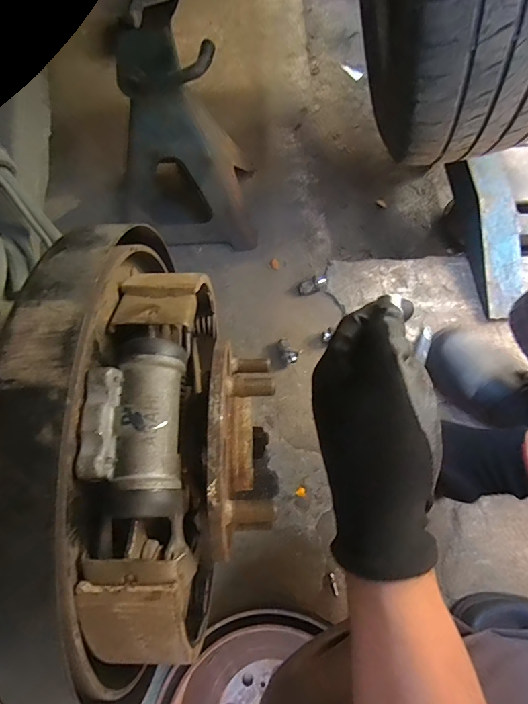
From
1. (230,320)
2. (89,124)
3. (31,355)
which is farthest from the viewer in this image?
(89,124)

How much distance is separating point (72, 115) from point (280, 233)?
0.52m

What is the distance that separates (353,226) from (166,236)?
15.52 inches

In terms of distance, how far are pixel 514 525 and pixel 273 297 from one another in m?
0.50

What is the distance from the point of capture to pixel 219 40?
988 millimetres

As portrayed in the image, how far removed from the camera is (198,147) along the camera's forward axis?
618mm

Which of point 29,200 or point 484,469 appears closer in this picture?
point 29,200

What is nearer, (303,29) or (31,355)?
(31,355)

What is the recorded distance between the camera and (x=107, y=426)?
16.4cm

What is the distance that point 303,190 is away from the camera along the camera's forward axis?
0.82 m

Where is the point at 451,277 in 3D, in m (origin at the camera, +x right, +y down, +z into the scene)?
(0.339, -0.135, 0.714)

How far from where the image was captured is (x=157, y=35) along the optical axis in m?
0.49

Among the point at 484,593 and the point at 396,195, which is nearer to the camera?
the point at 484,593

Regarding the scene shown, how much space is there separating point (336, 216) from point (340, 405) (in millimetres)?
699

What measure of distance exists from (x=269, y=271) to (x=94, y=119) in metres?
0.54

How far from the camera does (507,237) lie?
0.69 metres

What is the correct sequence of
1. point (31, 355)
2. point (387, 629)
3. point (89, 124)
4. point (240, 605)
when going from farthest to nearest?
point (89, 124) → point (240, 605) → point (387, 629) → point (31, 355)

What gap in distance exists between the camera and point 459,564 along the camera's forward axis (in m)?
0.55

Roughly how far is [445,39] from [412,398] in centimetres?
35.9

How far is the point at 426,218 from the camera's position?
2.870 feet

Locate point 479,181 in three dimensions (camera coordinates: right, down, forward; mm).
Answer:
(386, -306, 709)

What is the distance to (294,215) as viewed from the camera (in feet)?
2.61

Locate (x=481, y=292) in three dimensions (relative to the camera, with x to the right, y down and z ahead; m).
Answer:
(0.382, -0.104, 0.693)
